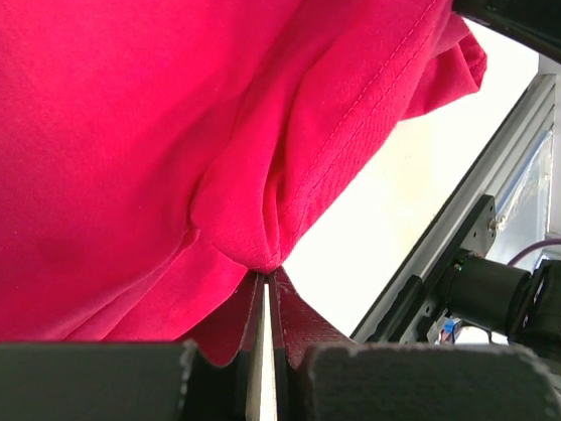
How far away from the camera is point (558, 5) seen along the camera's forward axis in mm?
130

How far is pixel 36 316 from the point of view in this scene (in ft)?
0.405

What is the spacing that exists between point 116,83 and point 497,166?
1.357 ft

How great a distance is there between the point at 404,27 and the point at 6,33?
0.126 m

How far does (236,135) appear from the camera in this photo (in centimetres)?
15.3

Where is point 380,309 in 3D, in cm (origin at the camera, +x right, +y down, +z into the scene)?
(8.3, 8.2, 32.6)

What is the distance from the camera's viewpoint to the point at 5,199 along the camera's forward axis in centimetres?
11.4

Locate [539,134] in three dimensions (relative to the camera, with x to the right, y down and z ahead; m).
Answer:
(0.325, -0.095, 0.504)

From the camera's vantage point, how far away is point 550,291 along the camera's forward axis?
31.1 cm

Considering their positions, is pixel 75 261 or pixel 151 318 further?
pixel 151 318

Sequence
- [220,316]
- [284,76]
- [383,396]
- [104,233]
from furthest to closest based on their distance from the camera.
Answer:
1. [284,76]
2. [104,233]
3. [220,316]
4. [383,396]

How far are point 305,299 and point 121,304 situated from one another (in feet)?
0.407

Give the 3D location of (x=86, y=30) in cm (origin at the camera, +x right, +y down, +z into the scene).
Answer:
(-5.8, -5.4, 11.8)

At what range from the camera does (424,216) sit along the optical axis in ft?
1.102

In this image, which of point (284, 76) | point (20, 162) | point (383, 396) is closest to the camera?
point (383, 396)

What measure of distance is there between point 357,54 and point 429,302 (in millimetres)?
274

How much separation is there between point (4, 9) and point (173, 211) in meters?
0.078

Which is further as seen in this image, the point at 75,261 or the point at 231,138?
the point at 231,138

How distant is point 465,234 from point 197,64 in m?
0.327

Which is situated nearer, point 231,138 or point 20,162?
point 20,162

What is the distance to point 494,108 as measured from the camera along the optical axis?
38.8 centimetres

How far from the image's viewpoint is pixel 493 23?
14.0 centimetres

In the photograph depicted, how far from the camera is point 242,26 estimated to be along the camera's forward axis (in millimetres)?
156
